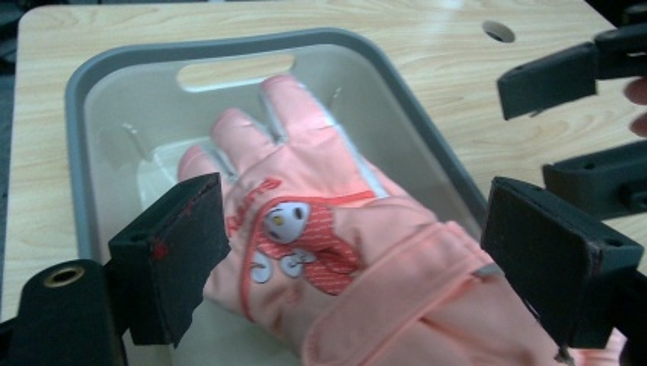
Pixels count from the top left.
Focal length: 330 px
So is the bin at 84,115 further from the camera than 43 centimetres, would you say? No.
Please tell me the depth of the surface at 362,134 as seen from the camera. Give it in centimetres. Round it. 28
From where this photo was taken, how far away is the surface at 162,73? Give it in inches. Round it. 8
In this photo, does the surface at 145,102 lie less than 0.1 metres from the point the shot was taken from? No.
